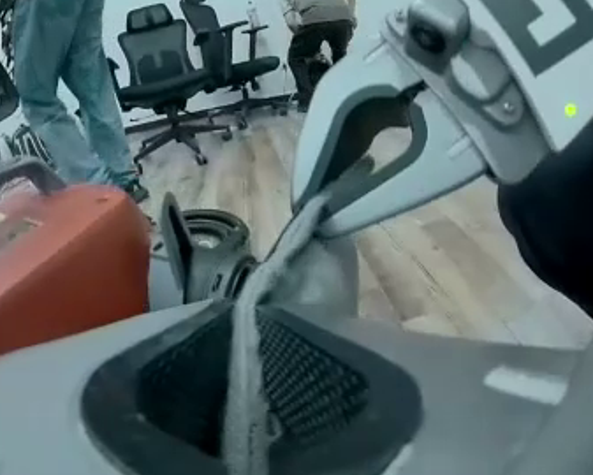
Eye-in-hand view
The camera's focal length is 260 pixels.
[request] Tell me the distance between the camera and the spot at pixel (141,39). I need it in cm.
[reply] 131.6 cm
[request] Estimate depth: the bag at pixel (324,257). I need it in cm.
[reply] 16.1 cm
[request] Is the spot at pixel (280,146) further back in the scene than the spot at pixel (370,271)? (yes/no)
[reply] Yes
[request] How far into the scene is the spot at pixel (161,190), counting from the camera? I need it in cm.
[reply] 109.5 cm
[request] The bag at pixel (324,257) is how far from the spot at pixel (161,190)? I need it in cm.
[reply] 114.6 cm
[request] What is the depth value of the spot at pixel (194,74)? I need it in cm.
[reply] 110.7 cm
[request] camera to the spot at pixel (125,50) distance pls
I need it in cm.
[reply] 129.7 cm
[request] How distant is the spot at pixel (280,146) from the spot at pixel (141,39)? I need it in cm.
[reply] 133.4 cm
